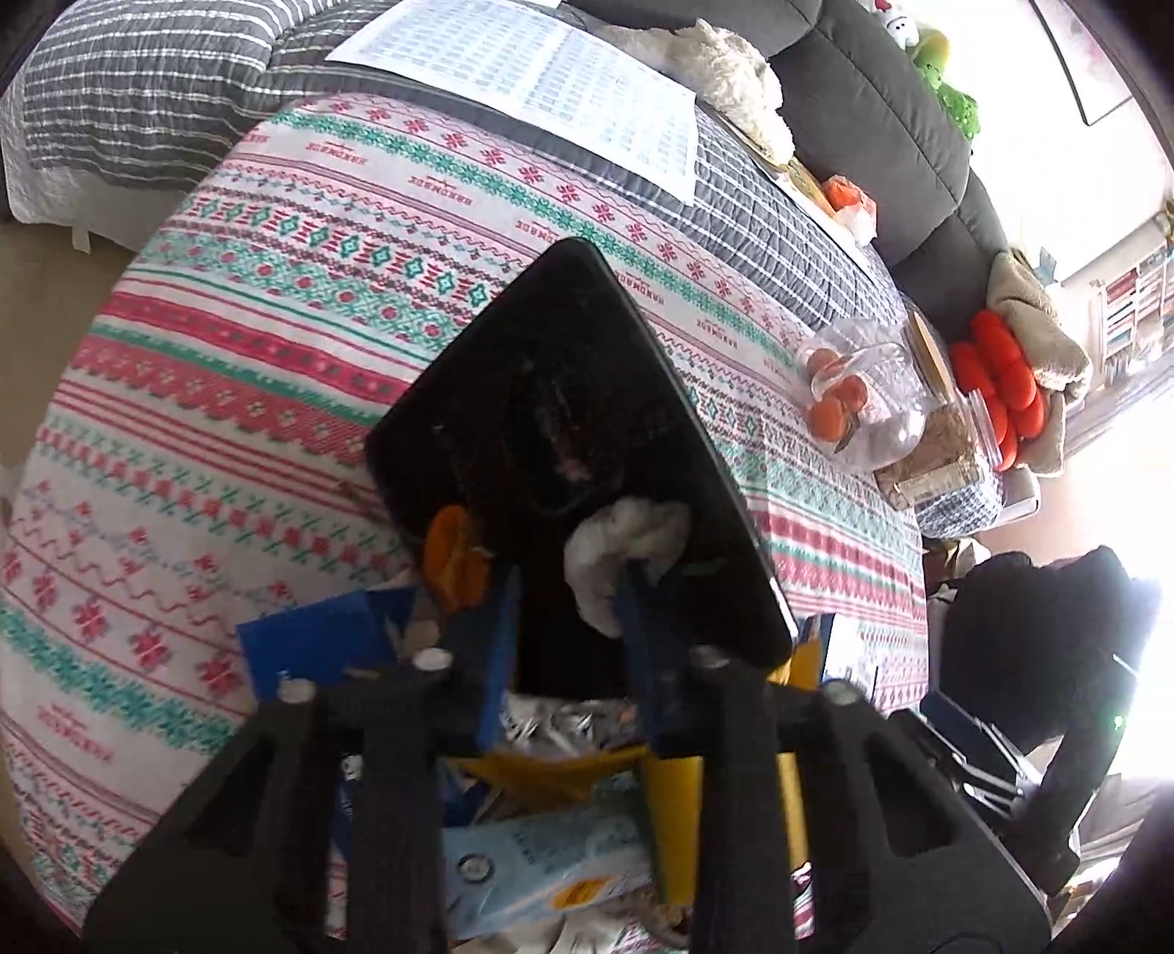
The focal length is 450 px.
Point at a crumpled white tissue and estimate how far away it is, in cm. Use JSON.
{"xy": [624, 543], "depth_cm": 10.5}
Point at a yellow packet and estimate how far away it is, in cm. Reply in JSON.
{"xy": [676, 807], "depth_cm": 10.0}
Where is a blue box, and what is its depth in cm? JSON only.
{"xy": [316, 646], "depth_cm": 11.2}
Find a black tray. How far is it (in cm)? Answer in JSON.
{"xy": [557, 439], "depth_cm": 11.1}
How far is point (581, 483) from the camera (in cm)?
11.2
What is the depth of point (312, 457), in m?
0.147
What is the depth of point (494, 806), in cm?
11.3
